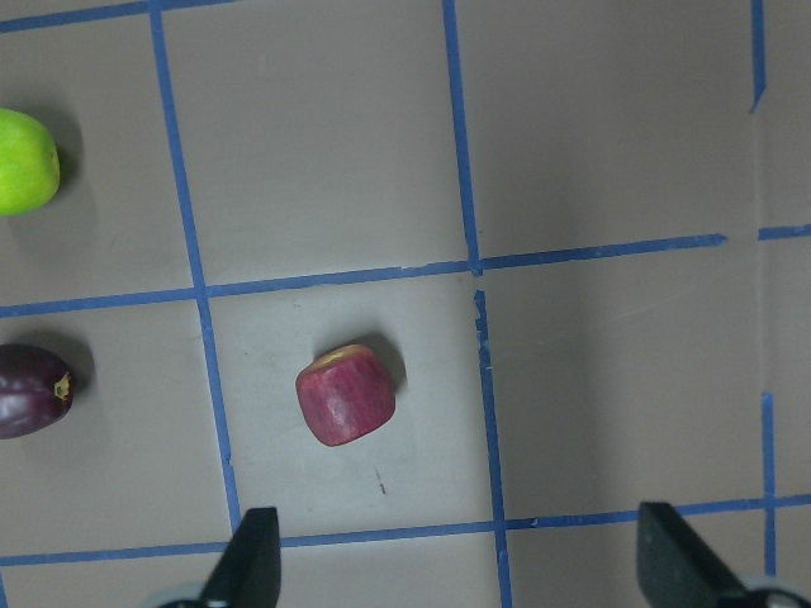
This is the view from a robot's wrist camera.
Prompt: By how much should the gripper move forward to bring its tips level with the lime green apple near column 29, row 161, in inches?
Response: 11.6 in in the pointing direction.

Prompt: Relative to my fingertips, how far to the side is the dark maroon apple near column 345, row 389, in inches?
Response: Looks like 2.5 in left.

Prompt: How far above or below the gripper's pointing line does the lime green apple near column 29, row 161 sit in the in-hand camera, in inches?
Response: Around 5.3 in up, I think.

Prompt: How far left or right should I steer the arm to line up with the lime green apple near column 29, row 161, in inches?
Response: Probably 11.8 in left.

Prompt: How far in front of the tool tip does the dark maroon apple near column 345, row 389 sit along the approach axis, ignoring sideways offset, in inches?
Response: Roughly 11.3 in ahead of the tips.

